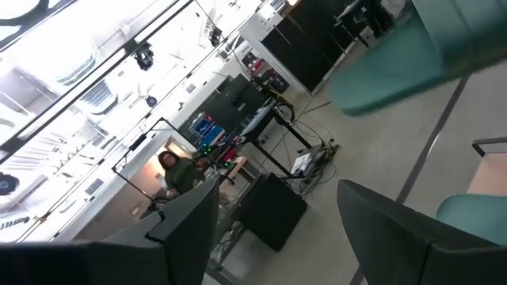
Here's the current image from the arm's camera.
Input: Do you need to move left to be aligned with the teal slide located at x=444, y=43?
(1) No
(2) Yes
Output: 1
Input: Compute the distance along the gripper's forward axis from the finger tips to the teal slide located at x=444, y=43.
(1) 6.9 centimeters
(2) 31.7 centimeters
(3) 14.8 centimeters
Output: 3
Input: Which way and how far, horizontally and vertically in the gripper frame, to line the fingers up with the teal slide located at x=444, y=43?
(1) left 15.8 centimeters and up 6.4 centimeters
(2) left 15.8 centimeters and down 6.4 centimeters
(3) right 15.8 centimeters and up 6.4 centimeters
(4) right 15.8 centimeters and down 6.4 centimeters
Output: 3
